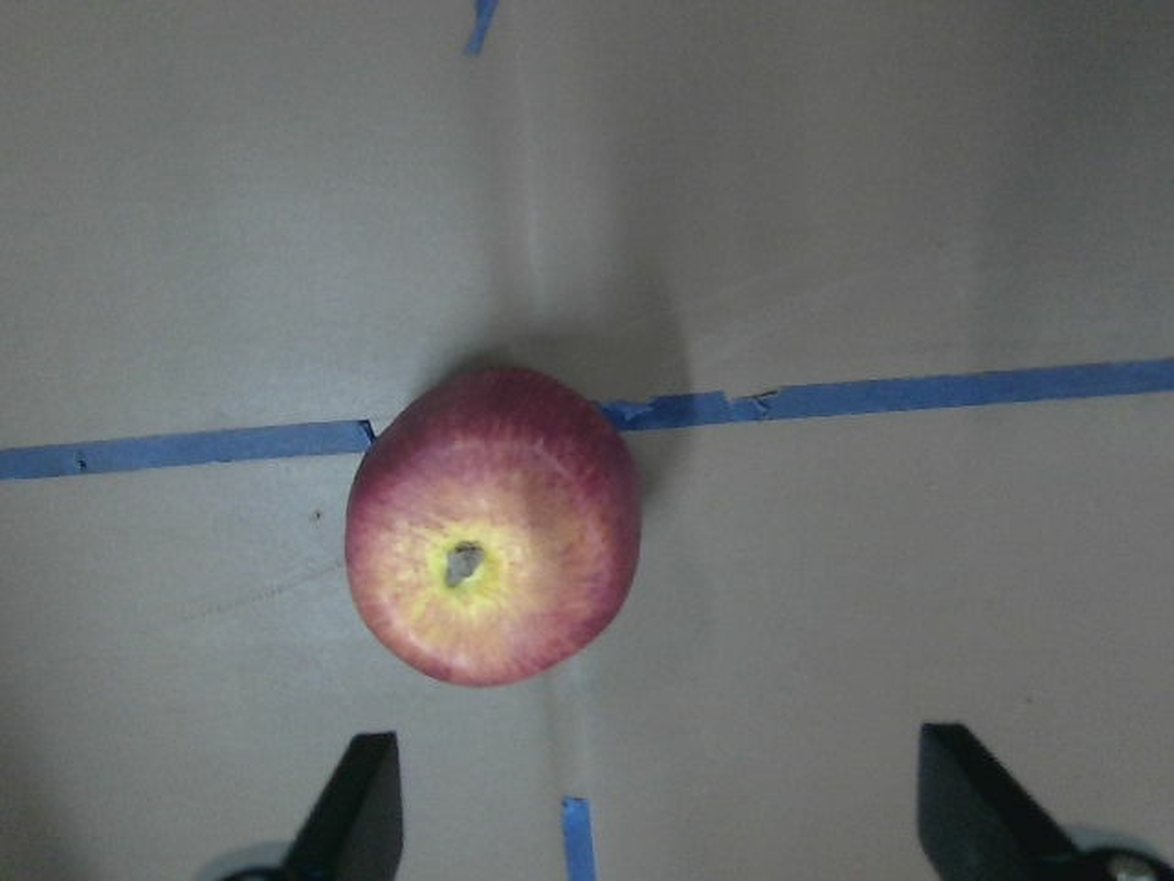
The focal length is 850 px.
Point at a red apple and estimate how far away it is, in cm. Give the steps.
Pixel: (496, 503)
Edges: (382, 641), (604, 419)
Apparent size = sqrt((604 - 382)^2 + (641 - 419)^2) = 314 px
Real size ≈ 7.3 cm
Depth = focal length * real size / apparent size = 850 * 7.3 / 314 = 19.8 cm
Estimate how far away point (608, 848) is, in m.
0.30
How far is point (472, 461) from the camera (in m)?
0.19
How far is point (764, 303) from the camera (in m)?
0.23
